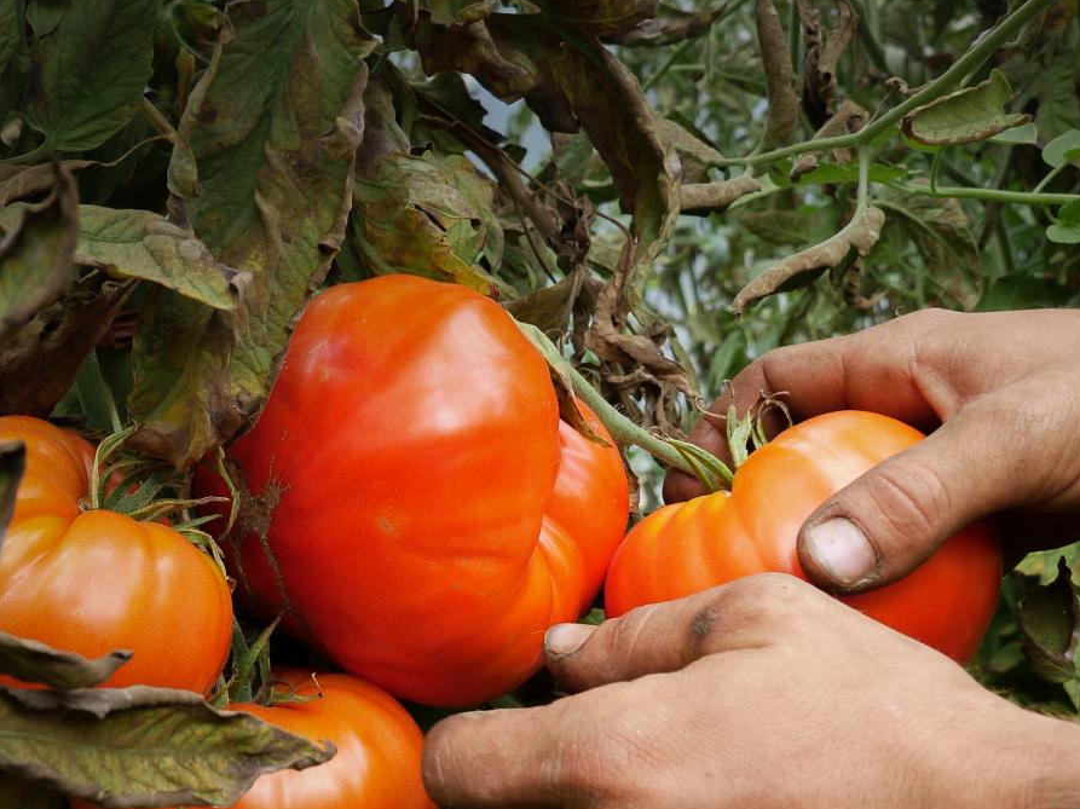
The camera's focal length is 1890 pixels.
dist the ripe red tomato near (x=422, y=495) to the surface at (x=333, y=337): 5.0 cm
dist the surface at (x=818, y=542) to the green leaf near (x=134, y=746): 19.9 cm
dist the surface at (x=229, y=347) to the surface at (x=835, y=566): 16.9 cm
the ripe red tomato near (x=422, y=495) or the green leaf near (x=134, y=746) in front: the green leaf
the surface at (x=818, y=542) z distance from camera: 49.2 cm
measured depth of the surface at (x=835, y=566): 49.1 cm
